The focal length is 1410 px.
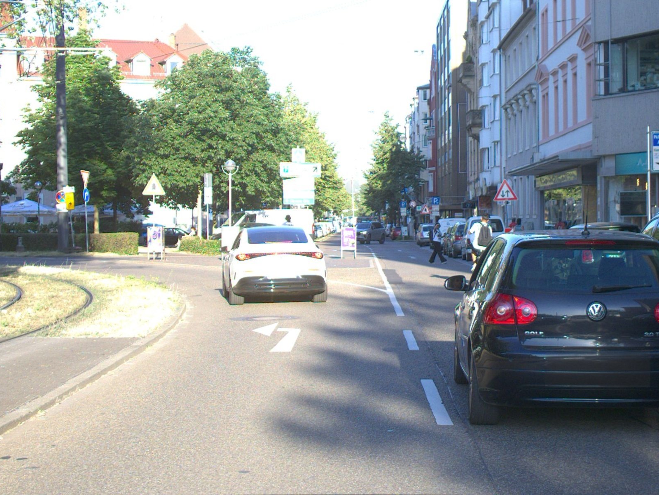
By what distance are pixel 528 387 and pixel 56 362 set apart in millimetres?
6809

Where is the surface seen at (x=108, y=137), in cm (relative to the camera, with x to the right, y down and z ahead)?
(-1182, -581, 7560)

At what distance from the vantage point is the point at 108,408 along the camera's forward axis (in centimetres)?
1182

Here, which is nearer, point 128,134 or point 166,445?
point 166,445

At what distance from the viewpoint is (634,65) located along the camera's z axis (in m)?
49.4

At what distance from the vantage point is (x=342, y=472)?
8.68m

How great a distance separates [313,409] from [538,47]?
63.2m

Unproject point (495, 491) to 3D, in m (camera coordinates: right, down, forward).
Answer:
(0.95, 1.40, 8.11)

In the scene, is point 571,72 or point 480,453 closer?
point 480,453

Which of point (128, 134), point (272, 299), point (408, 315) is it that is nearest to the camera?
point (408, 315)

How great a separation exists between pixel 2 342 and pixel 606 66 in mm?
37843

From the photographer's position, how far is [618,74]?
163 feet

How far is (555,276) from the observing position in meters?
9.69

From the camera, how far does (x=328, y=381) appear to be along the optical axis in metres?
13.5

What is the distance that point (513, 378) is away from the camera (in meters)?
9.78

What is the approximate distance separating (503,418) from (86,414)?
3595 mm

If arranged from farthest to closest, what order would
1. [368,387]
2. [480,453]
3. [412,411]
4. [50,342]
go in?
[50,342] → [368,387] → [412,411] → [480,453]

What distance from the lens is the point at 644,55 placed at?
49347 millimetres

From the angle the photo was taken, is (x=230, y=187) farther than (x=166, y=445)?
Yes

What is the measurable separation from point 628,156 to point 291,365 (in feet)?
115

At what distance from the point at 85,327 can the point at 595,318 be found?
1118 cm

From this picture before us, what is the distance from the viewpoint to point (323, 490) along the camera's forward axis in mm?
8130

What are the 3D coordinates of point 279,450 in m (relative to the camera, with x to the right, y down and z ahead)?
(-0.34, 1.36, 9.57)
